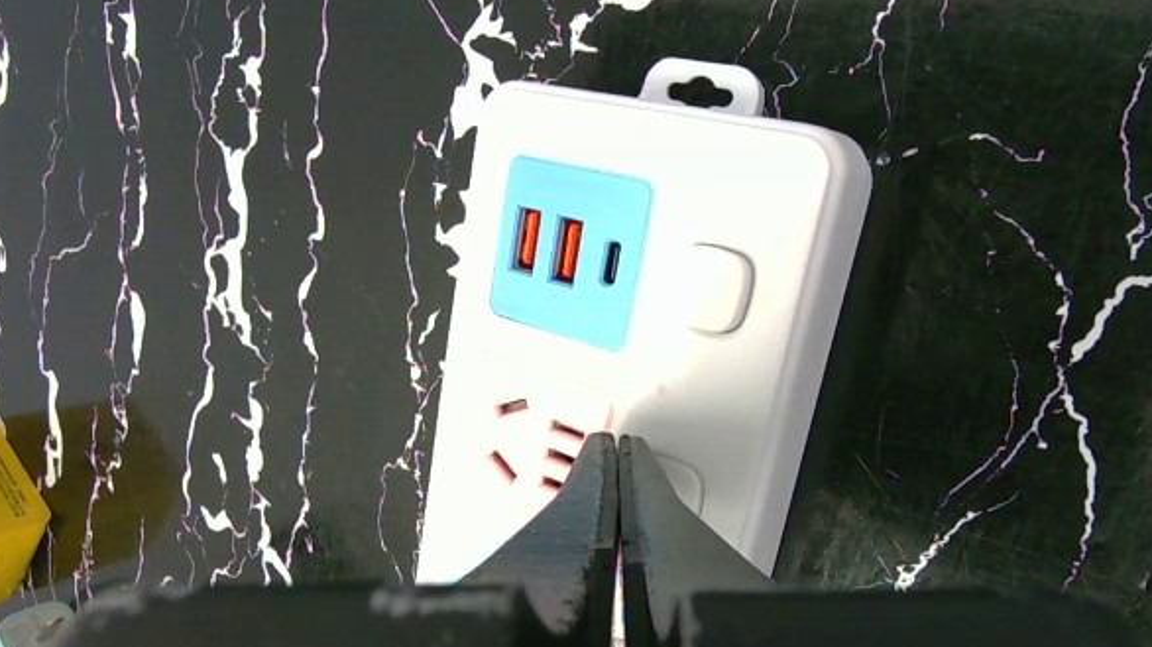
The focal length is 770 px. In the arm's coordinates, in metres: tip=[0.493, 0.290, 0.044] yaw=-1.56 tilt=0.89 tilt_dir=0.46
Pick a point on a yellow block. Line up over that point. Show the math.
Yellow block: at (18, 512)
Spot straight below the gripper: (690, 425)
Offset right in the image ≈ -0.304 m
Offset up in the image ≈ -0.061 m
Image right, in the arm's axes = (cos(yaw), sin(yaw)) = (cos(-1.56), sin(-1.56)) = (0.011, -1.000)
Image up, in the arm's axes = (-sin(yaw), cos(yaw)) = (1.000, 0.011)
Move = offset right × image right + offset up × image up = -0.304 × (0.011, -1.000) + (-0.061) × (1.000, 0.011) = (-0.064, 0.303) m
Target = tip + move = (0.493, 0.290) + (-0.064, 0.303) = (0.429, 0.593) m
Distance to move = √((-0.064)² + 0.303²) = 0.310 m
Lined up before moving (within 0.02 m)? 0.310 ≥ 0.02, so no
